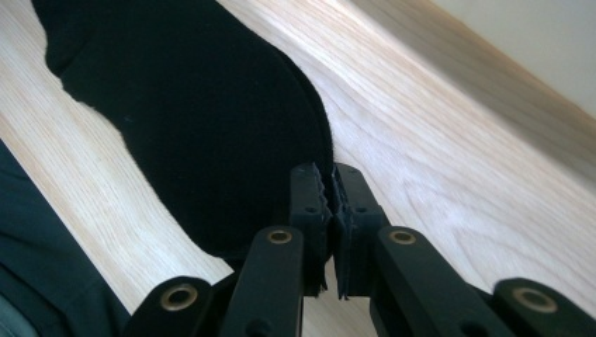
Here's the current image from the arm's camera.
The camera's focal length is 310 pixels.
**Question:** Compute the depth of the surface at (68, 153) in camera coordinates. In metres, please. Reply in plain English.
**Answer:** The surface at (68, 153) has a depth from the camera of 0.167 m.

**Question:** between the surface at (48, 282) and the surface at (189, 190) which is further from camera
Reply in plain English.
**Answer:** Of the surface at (48, 282) and the surface at (189, 190), the camera is farther from the surface at (48, 282).

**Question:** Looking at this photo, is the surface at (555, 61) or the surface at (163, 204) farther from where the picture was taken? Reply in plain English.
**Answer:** Out of the surface at (555, 61) and the surface at (163, 204), the one further from the camera is the surface at (163, 204).

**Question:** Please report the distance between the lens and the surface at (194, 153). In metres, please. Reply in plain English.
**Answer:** The camera's distance to the surface at (194, 153) comes out to 0.145 m.

